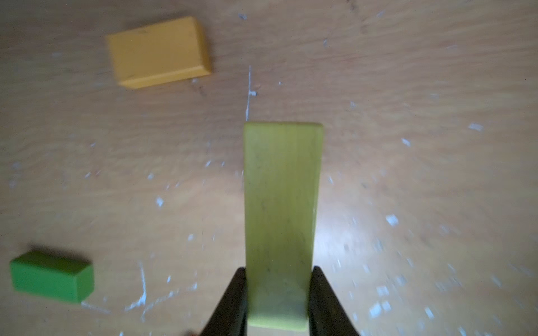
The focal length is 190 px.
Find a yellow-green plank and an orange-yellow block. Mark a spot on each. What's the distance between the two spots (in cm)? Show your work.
Yellow-green plank: pixel (273, 306), depth ≈ 8.3 cm
Orange-yellow block: pixel (159, 53), depth ≈ 11.7 cm
Gap in the image plane ≈ 14.4 cm
Depth gap = 11.7 - 8.3 = 3.4 cm
Straight-line distance = √(gap in the image plane² + depth gap²) = √(14.4² + 3.4²) = 14.8 cm
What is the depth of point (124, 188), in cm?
15.2
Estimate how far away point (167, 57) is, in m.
0.117
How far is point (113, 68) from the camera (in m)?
0.132
